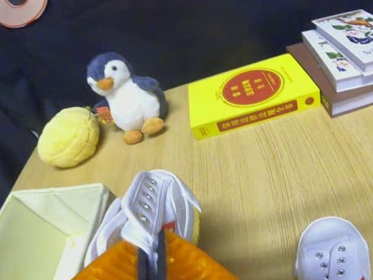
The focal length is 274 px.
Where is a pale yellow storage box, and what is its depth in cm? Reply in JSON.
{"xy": [29, 242], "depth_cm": 36.3}
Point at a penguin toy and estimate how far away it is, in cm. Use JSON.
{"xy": [129, 96], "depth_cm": 58.6}
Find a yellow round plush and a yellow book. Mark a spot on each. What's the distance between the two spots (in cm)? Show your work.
Yellow round plush: at (68, 137), depth: about 60.3 cm
Yellow book: at (250, 95), depth: about 50.9 cm
Difference across the image: about 39.5 cm
Depth difference = 60.3 - 50.9 = 9.4 cm
Total distance = sqrt(difference across the image^2 + depth difference^2) = sqrt(39.5^2 + 9.4^2) = 40.6 cm
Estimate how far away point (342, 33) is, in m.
0.447
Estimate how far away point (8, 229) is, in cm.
33.6
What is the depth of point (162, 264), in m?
0.100
